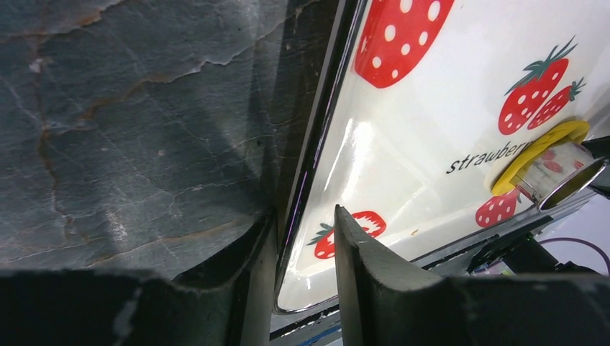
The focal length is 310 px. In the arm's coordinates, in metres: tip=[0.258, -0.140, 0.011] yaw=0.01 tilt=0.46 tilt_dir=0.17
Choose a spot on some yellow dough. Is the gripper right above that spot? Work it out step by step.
Yellow dough: pixel (570, 131)
Going straight down, the gripper lands at: (302, 206)
Error right in the picture ~ 0.240 m
Error up in the picture ~ -0.037 m (measured in the arm's xy plane; from this camera angle, the point appears above the landing spot)
Picture right, in the arm's axes = (cos(yaw), sin(yaw)) = (cos(0.01), sin(0.01)) = (1.000, 0.010)
Picture up, in the arm's axes = (-sin(yaw), cos(yaw)) = (-0.010, 1.000)
Move = error right * picture right + error up * picture up = 0.240 * (1.000, 0.010) + (-0.037) * (-0.010, 1.000) = (0.240, -0.035) m
Target = tip + move = (0.258, -0.140) + (0.240, -0.035) = (0.498, -0.175) m
Distance to move = sqrt(0.240**2 + (-0.035)**2) = 0.243 m
Lined up (within 0.02 m)? 0.243 >= 0.02, so no
